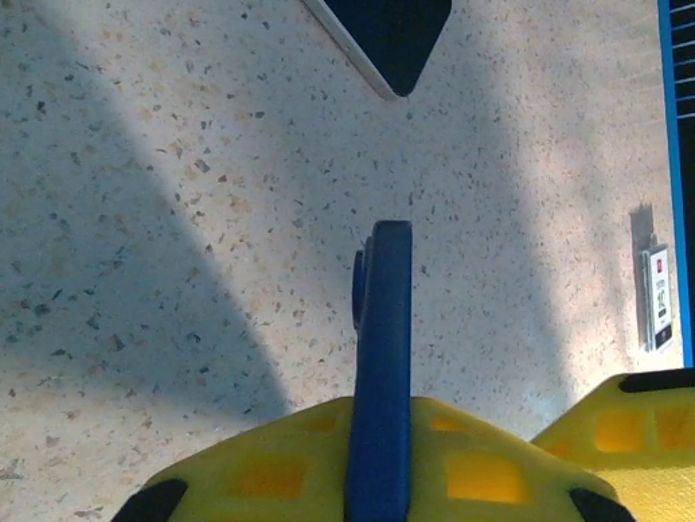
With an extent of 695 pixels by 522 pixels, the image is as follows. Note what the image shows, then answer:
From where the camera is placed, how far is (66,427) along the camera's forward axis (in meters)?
0.137

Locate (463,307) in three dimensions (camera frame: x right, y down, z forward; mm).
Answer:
(57, 22, 256)

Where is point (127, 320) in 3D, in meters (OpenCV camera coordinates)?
(-0.061, 0.016, 0.147)

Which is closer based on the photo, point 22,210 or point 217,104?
point 22,210

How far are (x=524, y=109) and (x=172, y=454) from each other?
253 mm

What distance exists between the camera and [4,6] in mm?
125

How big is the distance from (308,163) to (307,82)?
2.9 centimetres

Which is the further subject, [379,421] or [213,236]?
[213,236]

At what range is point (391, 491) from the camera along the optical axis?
6.4 cm

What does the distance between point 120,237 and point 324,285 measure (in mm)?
75

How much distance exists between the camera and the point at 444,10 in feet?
0.753

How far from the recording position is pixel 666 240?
0.481 metres

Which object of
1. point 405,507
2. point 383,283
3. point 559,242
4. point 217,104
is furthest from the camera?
point 559,242

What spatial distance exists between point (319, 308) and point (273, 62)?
88 mm

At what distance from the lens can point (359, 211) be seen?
207mm

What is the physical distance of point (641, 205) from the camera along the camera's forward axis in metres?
0.435

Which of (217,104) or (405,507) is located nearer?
(405,507)

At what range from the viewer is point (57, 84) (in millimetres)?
133

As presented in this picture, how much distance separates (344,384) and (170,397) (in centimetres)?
6.9

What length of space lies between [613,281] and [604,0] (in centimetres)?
21.4

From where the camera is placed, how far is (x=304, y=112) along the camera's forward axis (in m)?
0.187

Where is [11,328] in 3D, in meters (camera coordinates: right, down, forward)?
(-0.080, 0.016, 0.128)

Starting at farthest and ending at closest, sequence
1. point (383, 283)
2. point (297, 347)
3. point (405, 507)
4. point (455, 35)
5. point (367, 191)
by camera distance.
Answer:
point (455, 35) > point (367, 191) > point (297, 347) > point (383, 283) > point (405, 507)
